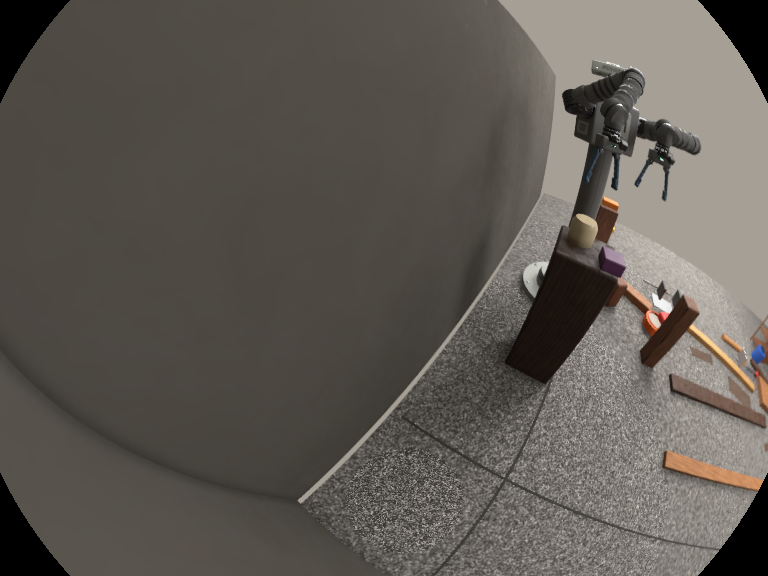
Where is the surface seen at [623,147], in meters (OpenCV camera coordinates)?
(0.678, -0.398, 0.419)

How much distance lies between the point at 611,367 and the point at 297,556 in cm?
169.9

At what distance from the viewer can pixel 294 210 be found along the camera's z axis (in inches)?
13.61

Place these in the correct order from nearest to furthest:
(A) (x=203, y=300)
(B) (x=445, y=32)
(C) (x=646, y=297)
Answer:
(A) (x=203, y=300) < (B) (x=445, y=32) < (C) (x=646, y=297)

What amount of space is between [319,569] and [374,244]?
2.696 ft

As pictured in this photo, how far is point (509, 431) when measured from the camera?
92.8cm

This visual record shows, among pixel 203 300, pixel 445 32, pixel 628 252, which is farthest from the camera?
pixel 628 252

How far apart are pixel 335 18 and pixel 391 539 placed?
141.4 cm

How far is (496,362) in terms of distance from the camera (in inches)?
47.41

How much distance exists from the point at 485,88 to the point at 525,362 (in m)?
1.172

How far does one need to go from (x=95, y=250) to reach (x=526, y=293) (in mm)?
1867

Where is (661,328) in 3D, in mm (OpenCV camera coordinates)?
(1649, 241, 866)

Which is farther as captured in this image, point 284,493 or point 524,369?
point 524,369

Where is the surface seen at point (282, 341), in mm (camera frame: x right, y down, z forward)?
(-181, 96, 428)

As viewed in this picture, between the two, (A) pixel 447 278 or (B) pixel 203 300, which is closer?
(B) pixel 203 300

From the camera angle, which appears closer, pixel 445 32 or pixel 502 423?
pixel 445 32

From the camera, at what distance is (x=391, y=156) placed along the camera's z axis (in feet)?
1.488

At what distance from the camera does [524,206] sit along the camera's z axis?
191.0 centimetres

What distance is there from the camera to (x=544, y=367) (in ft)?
3.306

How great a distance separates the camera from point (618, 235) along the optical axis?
2.066m

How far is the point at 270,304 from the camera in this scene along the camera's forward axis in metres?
0.378

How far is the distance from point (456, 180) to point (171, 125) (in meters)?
0.717

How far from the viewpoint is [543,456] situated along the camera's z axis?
0.803 meters
